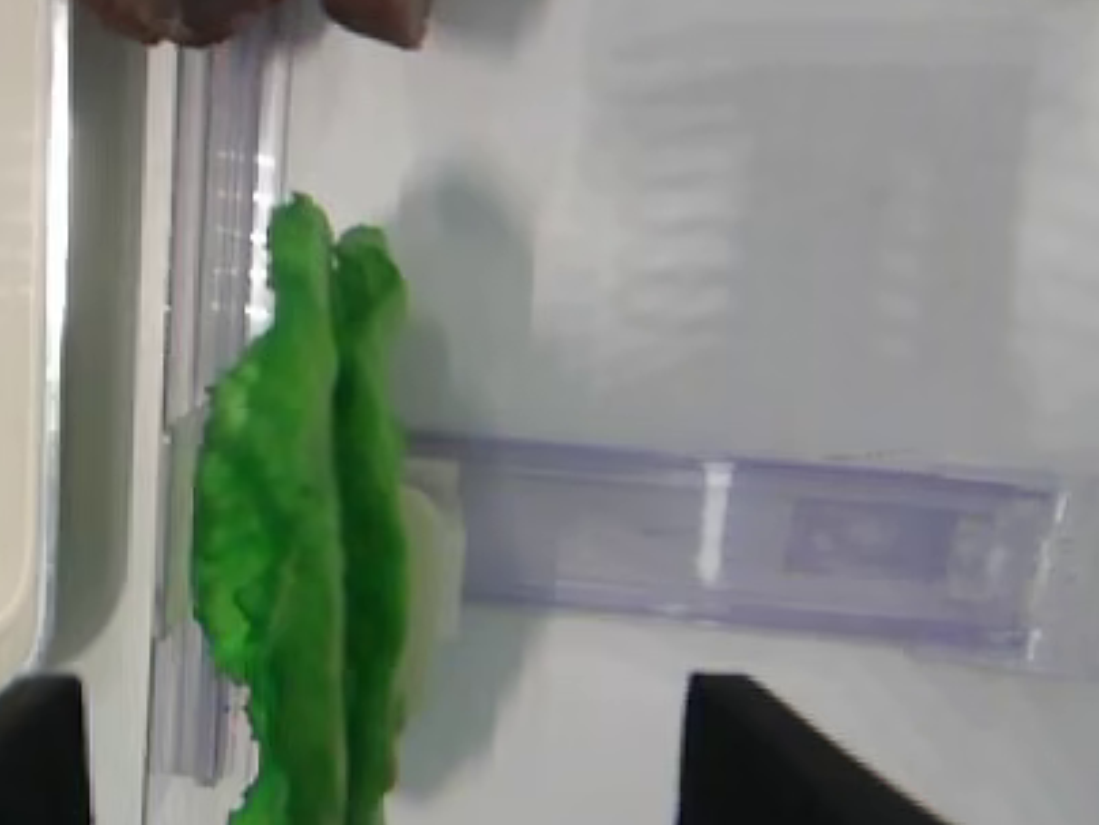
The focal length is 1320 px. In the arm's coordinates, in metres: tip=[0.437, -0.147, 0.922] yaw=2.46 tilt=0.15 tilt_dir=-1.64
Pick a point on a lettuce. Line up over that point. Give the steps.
Lettuce: at (308, 616)
Going straight down, the gripper lands at: (413, 587)
Offset right in the image ≈ -0.010 m
Offset up in the image ≈ 0.006 m (measured in the arm's xy plane; from this camera angle, the point appears below the landing spot)
Image right, in the arm's axes = (cos(yaw), sin(yaw)) = (cos(2.46), sin(2.46)) = (-0.777, 0.630)
Image up, in the arm's axes = (-sin(yaw), cos(yaw)) = (-0.630, -0.777)
Move = offset right · image right + offset up · image up = -0.010 · (-0.777, 0.630) + 0.006 · (-0.630, -0.777) = (0.004, -0.011) m
New position = tip + move = (0.437, -0.147) + (0.004, -0.011) = (0.441, -0.158) m
Length of the move = √(0.004² + (-0.011)²) = 0.012 m
Lined up before the move (within 0.02 m)? 0.012 < 0.02, so yes
